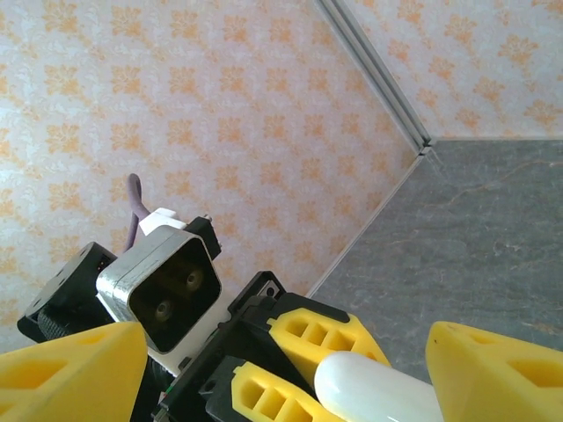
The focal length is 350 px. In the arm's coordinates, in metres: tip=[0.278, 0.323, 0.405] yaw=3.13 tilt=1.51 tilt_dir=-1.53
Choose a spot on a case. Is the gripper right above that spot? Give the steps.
Case: at (378, 391)
Where the gripper would land: (379, 412)
Offset right in the picture ≈ 0.002 m
Offset up in the picture ≈ 0.007 m
Picture right, in the arm's axes = (cos(yaw), sin(yaw)) = (cos(3.13), sin(3.13)) = (-1.000, 0.012)
Picture up, in the arm's axes = (-sin(yaw), cos(yaw)) = (-0.012, -1.000)
Move = offset right · picture right + offset up · picture up = 0.002 · (-1.000, 0.012) + 0.007 · (-0.012, -1.000) = (-0.002, -0.007) m
Target = tip + move = (0.278, 0.323) + (-0.002, -0.007) = (0.276, 0.316) m
Length of the move = √((-0.002)² + (-0.007)²) = 0.007 m
Lined up (within 0.02 m)? 0.007 < 0.02, so yes
